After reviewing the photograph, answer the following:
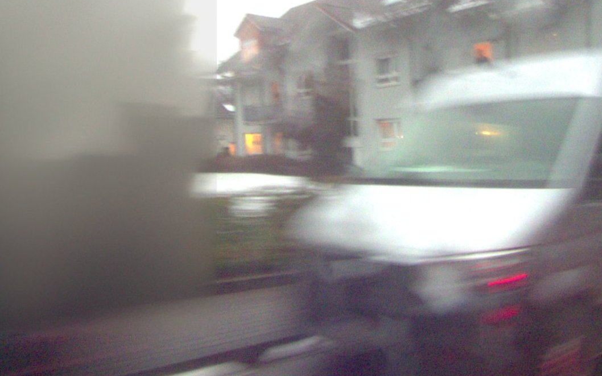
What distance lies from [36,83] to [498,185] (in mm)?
8350

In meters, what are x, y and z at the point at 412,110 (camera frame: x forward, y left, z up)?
(5.33, -1.05, 0.71)

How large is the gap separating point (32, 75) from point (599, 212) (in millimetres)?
8856

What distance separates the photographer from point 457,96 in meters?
4.92

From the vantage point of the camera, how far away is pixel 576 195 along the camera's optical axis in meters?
3.61

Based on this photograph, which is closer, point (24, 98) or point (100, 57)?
point (24, 98)

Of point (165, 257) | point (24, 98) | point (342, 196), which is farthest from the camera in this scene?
point (24, 98)

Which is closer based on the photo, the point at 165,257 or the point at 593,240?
the point at 593,240

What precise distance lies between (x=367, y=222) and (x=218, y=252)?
9.58 ft

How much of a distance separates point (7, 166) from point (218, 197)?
13.8 ft

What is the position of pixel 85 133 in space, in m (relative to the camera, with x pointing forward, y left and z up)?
(10.06, 3.89, 0.94)

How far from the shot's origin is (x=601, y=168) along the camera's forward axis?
3.78 metres

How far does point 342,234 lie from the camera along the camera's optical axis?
3.91 m

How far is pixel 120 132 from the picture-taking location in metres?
10.5

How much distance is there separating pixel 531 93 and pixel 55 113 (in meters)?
8.10

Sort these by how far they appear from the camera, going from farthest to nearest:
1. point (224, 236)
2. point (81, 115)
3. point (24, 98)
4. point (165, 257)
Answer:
1. point (81, 115)
2. point (24, 98)
3. point (224, 236)
4. point (165, 257)

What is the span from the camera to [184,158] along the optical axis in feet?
56.3

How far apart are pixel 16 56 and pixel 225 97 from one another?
116 feet

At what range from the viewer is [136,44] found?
34.7ft

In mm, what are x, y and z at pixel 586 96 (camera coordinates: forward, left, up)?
(4117, -2058, 635)

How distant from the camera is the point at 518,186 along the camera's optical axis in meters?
3.64

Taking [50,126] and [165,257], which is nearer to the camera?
[165,257]

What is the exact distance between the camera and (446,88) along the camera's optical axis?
5.18 m
